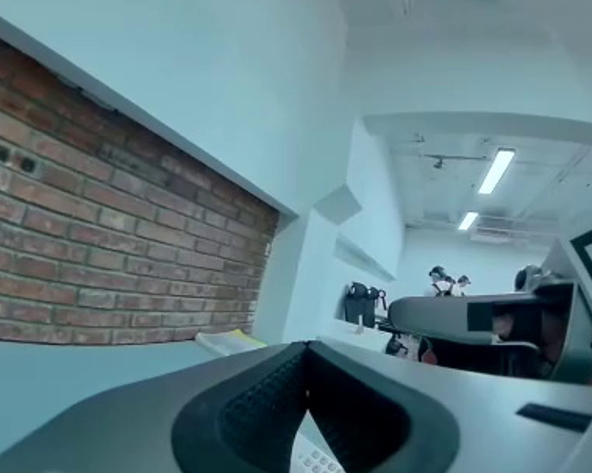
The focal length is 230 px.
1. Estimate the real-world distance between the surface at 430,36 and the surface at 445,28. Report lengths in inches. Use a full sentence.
The surface at 445,28 lies at a distance from the surface at 430,36 of about 5.9 inches.
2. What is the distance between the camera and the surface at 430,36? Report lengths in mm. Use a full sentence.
The range from the camera to the surface at 430,36 is 1198 millimetres.
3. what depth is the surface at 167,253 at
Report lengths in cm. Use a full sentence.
The depth of the surface at 167,253 is 76.8 centimetres.
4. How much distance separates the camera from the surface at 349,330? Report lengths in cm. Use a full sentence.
From where the picture was taken, the surface at 349,330 is about 179.8 centimetres away.
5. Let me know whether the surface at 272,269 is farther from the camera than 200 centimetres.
no
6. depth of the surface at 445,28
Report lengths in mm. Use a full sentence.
The surface at 445,28 sits 1149 millimetres from the camera.
